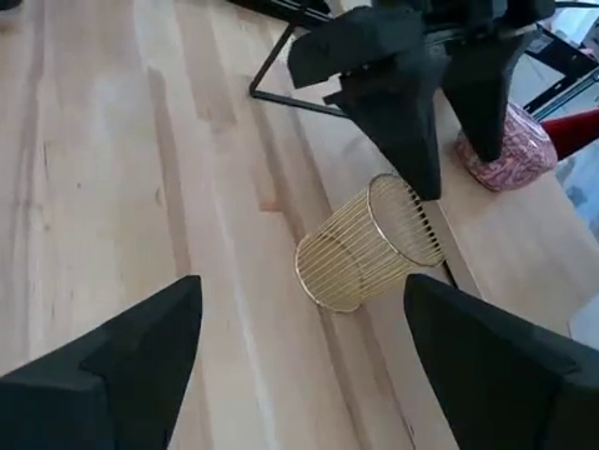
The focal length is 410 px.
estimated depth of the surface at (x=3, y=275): 23.4cm
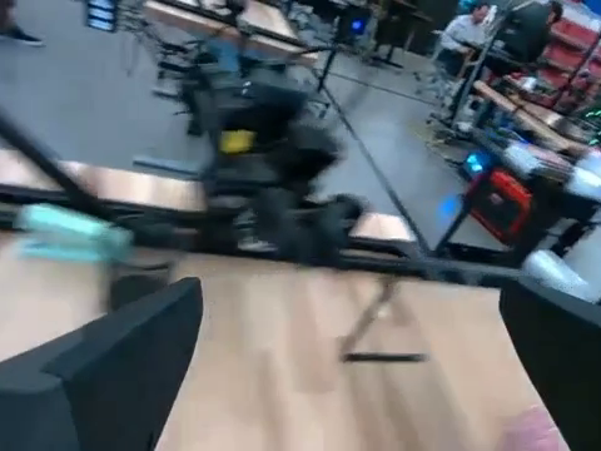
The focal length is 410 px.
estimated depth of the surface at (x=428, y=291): 70.8cm
